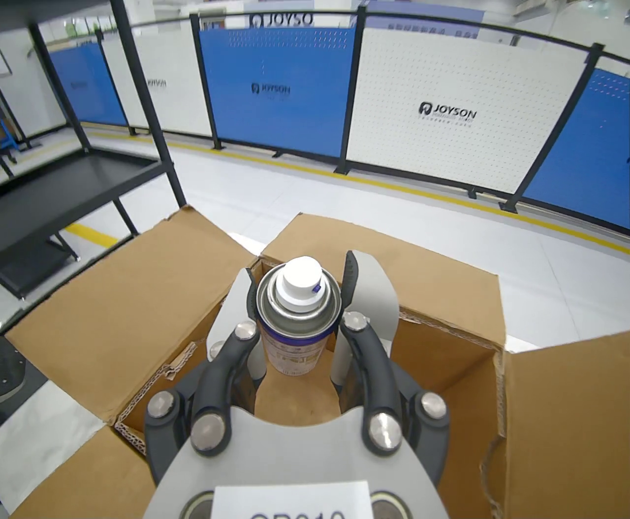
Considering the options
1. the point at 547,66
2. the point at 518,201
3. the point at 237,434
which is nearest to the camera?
the point at 237,434

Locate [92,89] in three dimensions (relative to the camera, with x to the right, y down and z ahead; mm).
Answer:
(-2493, -2024, 2551)

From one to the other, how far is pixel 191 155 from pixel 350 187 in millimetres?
1736

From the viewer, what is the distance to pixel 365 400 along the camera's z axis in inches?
2.67

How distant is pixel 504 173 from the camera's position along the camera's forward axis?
1795mm

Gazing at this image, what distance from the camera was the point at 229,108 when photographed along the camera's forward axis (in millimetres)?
2365

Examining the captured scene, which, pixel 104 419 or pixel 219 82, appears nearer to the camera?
pixel 104 419

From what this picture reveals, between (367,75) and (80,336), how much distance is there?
226.9cm

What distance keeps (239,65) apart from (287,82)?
1.607 ft

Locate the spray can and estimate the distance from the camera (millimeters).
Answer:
(298, 320), 99 millimeters

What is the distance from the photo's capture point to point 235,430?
0.209ft

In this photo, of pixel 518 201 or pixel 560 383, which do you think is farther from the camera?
pixel 518 201

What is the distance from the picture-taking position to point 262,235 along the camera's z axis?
1585mm

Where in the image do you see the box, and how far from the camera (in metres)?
[443,314], 0.273 metres

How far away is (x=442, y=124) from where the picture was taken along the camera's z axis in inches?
69.66

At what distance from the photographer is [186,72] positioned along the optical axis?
224.4 cm

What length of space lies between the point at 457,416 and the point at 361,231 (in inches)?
10.43

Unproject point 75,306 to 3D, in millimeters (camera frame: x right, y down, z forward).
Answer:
(-225, 44, 225)

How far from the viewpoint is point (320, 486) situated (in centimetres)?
5.5
